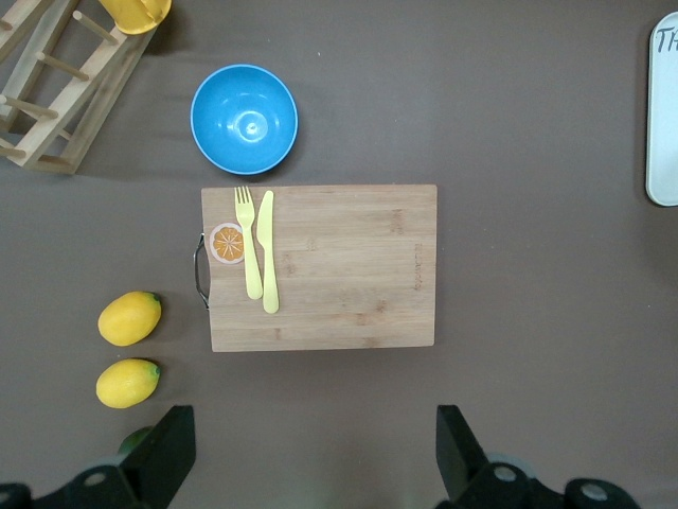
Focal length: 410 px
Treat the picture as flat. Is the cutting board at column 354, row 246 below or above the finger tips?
Above

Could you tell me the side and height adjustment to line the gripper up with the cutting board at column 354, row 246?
0.026 meters to the right and 0.043 meters up

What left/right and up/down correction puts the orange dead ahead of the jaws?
0.151 meters to the left and 0.044 meters up

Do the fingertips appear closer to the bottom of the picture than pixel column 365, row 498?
No

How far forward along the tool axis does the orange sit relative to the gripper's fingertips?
Approximately 0.411 meters

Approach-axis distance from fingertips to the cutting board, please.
Approximately 0.423 meters

